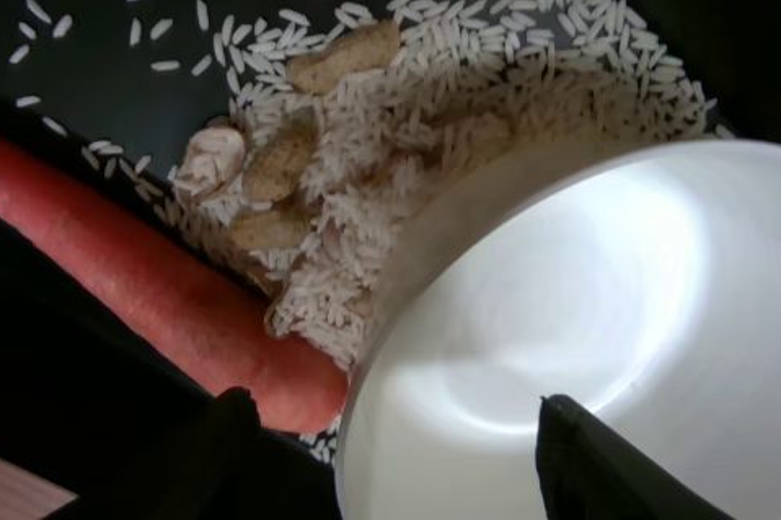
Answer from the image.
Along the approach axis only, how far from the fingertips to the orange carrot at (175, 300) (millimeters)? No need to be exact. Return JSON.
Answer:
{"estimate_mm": 42}
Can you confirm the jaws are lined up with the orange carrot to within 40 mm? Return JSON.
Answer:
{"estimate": false}
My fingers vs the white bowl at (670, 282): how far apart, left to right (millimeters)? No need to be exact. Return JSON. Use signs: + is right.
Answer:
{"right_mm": 73}
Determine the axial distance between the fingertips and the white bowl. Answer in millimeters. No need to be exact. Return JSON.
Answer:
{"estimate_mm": 48}
